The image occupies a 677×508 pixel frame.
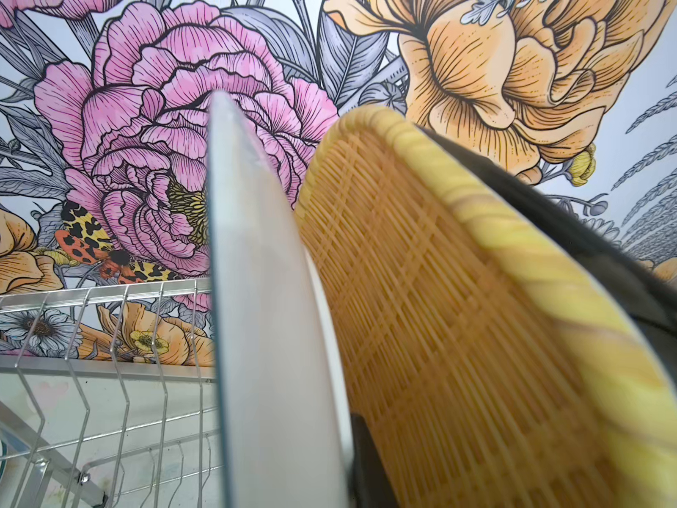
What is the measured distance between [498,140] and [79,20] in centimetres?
40.9

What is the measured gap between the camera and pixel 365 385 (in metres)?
0.14

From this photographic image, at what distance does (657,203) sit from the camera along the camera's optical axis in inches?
15.00

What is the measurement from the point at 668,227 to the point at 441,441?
0.53 m

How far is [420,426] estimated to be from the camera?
103 millimetres

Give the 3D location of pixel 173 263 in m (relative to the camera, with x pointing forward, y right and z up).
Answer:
(0.386, -0.227, -0.012)

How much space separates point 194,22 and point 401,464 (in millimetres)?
334

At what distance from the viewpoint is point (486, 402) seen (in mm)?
78

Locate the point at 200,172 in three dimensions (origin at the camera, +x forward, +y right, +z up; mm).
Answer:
(319, -155, 85)

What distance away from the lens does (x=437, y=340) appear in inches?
3.70

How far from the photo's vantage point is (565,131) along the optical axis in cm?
32.2

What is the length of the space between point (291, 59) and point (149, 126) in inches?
6.23

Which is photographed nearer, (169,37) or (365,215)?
(365,215)

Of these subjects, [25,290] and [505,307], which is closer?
[505,307]

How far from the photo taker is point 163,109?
0.28 m

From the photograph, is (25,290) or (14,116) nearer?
(14,116)

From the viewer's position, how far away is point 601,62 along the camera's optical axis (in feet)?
0.94

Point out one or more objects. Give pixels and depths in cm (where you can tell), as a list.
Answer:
- white plate (259, 308)
- yellow woven plate (460, 329): 8.5 cm
